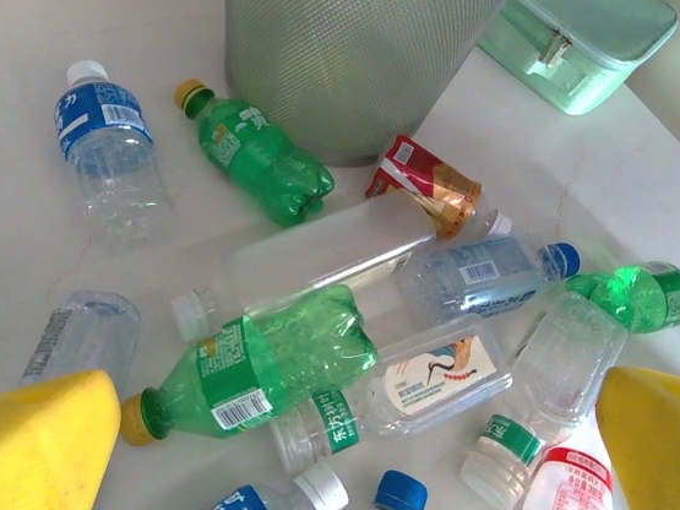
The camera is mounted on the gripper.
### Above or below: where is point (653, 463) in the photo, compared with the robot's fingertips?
below

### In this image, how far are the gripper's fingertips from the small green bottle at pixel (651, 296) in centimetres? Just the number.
40.3

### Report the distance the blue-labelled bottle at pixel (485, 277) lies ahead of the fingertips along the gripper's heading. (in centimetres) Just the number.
24.6

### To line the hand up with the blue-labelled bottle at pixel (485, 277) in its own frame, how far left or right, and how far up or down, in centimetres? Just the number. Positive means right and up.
[10.2, -13.3]

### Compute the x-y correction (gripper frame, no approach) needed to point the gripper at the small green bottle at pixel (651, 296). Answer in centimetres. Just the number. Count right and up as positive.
[25.3, -16.5]

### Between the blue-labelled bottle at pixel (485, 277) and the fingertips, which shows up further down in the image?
the fingertips

